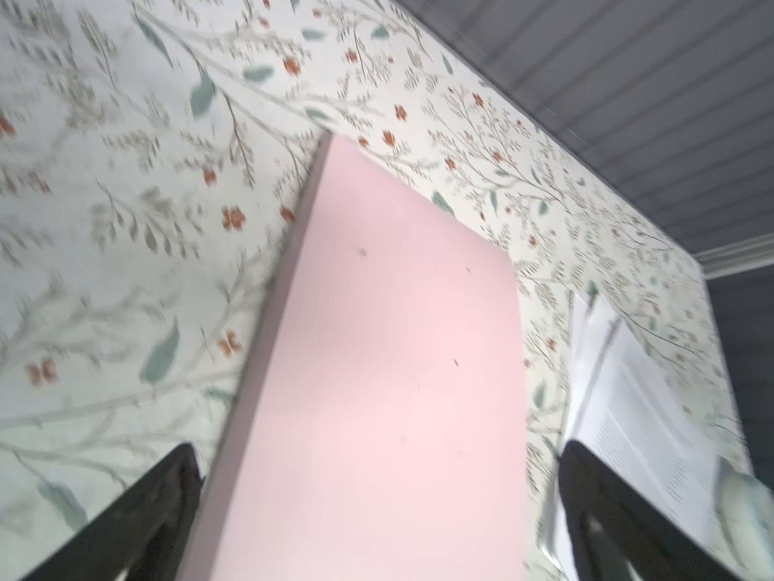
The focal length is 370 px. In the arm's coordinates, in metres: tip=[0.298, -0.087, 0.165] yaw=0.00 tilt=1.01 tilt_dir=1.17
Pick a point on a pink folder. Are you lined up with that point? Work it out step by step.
Pink folder: pixel (367, 481)
Where the gripper would land if it went straight down: (238, 449)
Gap right in the image ≈ 0.088 m
Gap up in the image ≈ -0.020 m
Image right, in the arm's axes = (cos(yaw), sin(yaw)) = (cos(0.00), sin(0.00)) = (1.000, 0.000)
Image up, in the arm's axes = (-sin(yaw), cos(yaw)) = (0.000, 1.000)
Move = gap right × image right + gap up × image up = 0.088 × (1.000, 0.000) + (-0.020) × (0.000, 1.000) = (0.088, -0.020) m
Goal = tip + move = (0.298, -0.087) + (0.088, -0.020) = (0.386, -0.107) m
Length of the move = √(0.088² + (-0.020)²) = 0.090 m
Lined up (within 0.02 m)? 0.090 ≥ 0.02, so no
